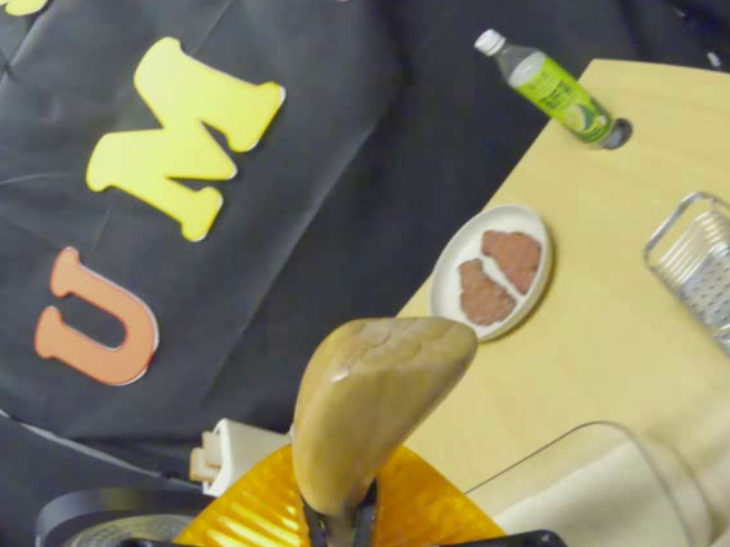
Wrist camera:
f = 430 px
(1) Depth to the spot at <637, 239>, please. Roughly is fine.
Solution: About 37 cm.
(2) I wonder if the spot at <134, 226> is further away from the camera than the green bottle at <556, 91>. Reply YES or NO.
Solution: YES
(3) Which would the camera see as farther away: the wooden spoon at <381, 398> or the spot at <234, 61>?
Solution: I think the spot at <234, 61>.
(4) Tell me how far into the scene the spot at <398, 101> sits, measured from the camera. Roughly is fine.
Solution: About 66 cm.
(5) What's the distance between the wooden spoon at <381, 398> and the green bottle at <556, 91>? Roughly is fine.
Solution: 46 cm
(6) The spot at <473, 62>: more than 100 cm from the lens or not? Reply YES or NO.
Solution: NO
